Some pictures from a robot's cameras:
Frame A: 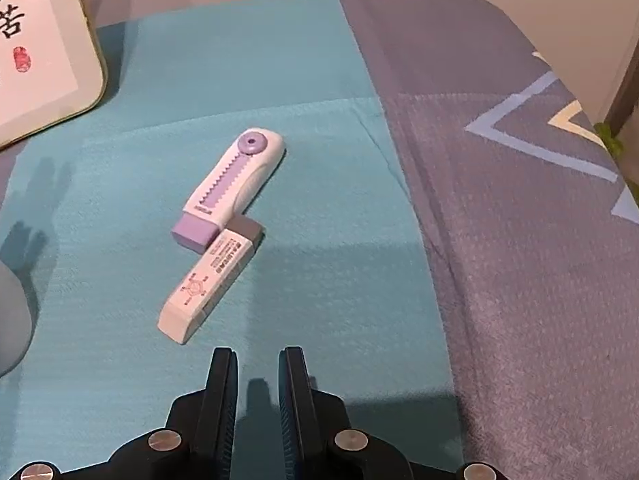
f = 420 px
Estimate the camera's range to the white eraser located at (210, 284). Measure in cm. ~18.1 cm.
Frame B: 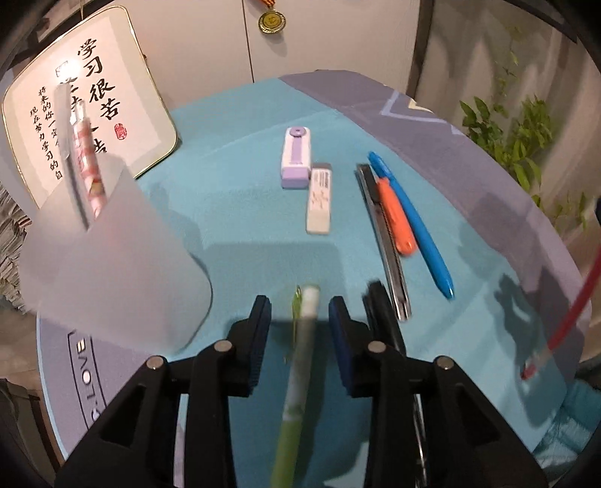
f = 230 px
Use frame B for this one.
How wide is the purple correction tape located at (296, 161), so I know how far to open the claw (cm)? ~2.3 cm.
